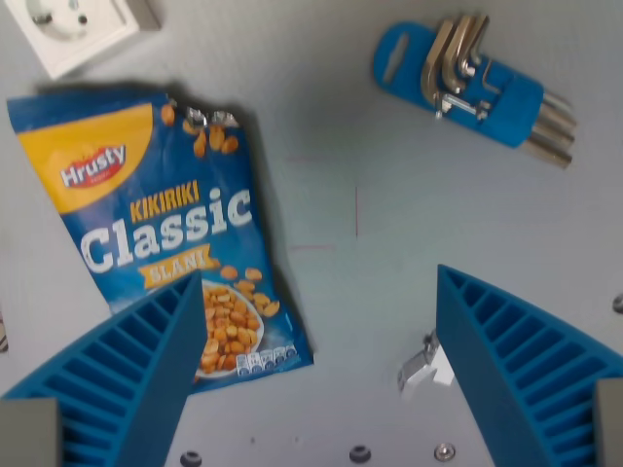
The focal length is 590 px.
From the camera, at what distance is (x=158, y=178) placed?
0.372 metres

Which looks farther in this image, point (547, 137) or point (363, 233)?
point (363, 233)

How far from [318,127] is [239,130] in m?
0.060

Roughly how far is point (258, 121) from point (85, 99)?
0.108m

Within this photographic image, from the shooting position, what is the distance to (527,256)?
0.434 metres

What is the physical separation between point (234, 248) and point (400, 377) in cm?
17.6

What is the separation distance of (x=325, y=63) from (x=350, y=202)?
0.096 metres

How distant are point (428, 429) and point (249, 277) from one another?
208 millimetres

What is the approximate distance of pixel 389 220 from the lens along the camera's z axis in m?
0.422

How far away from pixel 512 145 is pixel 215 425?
0.308 metres

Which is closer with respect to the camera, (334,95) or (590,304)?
(334,95)

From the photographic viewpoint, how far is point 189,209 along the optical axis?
0.377 metres

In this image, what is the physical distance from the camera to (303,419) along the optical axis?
1.555 feet

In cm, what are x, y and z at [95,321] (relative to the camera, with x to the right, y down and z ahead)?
(-16.4, 6.1, 44.3)

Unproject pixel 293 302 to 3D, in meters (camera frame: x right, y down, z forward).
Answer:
(-0.016, 0.047, 0.439)

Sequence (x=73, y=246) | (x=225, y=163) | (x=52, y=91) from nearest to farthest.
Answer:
(x=225, y=163)
(x=52, y=91)
(x=73, y=246)

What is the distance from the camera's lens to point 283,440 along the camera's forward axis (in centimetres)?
47.9

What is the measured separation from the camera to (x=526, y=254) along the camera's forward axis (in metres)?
0.433

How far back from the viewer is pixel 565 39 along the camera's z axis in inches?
15.08

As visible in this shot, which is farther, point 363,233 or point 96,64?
point 363,233

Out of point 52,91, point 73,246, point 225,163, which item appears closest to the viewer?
point 225,163

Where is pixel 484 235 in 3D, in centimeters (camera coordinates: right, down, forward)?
(12.3, -0.3, 42.8)

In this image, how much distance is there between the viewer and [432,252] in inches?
16.98
